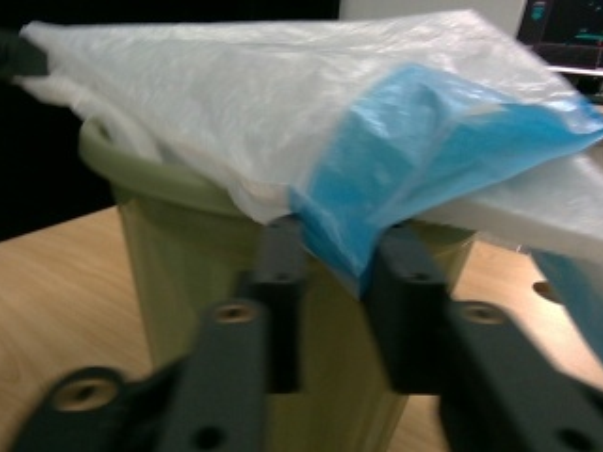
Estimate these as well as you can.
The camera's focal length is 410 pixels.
In this picture, how far from the camera is the spot at pixel [110, 358]? -> 31.9 cm.
Find the distance between the spot at pixel [485, 294] and the camera. -> 45.2 cm.
How much more distant than the spot at pixel [151, 234] is the spot at pixel [68, 315]? -> 20.0 cm.
I'm trying to figure out if the spot at pixel [375, 130] or the spot at pixel [14, 223] is closer to the camera. Which? -> The spot at pixel [375, 130].
